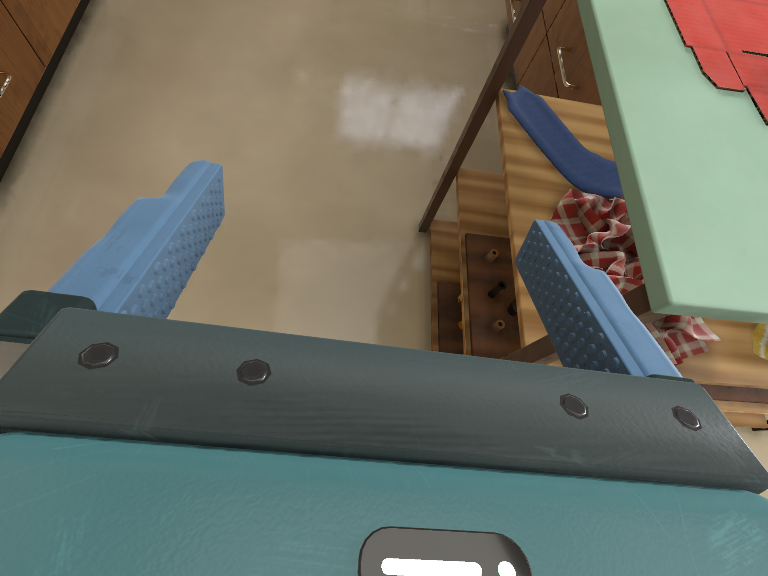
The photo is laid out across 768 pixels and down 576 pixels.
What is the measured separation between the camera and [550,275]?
0.443 ft

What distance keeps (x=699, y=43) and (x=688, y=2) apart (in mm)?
73

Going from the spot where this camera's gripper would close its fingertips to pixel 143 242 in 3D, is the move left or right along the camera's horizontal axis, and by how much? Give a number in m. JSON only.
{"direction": "left", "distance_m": 0.055}

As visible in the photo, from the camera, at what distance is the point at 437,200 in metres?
1.10

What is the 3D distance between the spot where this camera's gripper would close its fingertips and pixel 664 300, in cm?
27.8

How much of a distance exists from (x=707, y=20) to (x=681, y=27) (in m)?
0.05

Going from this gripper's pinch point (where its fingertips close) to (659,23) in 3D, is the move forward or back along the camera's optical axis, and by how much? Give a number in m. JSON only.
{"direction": "forward", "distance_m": 0.309}

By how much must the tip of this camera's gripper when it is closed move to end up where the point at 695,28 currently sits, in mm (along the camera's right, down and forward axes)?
(351, -266, 312)

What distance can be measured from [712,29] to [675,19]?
47 mm

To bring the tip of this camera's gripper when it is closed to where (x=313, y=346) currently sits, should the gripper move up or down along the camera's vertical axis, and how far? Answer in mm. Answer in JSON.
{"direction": "down", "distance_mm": 35}

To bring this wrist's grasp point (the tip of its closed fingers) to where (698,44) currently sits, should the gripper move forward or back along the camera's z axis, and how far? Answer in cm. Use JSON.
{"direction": "forward", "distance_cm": 30.1}

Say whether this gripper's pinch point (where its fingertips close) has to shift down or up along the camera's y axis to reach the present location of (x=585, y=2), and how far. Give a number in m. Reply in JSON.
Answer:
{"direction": "up", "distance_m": 0.298}

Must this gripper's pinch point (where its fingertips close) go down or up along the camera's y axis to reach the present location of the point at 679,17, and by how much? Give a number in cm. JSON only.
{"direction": "up", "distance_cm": 28.1}

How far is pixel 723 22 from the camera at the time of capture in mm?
478

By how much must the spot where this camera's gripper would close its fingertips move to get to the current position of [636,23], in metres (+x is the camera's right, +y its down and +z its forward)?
(0.278, -0.265, 0.301)

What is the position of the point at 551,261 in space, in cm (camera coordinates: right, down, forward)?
(5.6, -0.9, 13.6)

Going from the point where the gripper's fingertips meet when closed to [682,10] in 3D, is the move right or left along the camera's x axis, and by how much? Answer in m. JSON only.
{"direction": "right", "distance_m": 0.344}

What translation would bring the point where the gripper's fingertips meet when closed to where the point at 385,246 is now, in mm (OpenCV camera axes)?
(5, -96, 1061)

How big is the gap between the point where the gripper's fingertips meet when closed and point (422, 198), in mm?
1186

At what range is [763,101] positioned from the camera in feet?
1.41
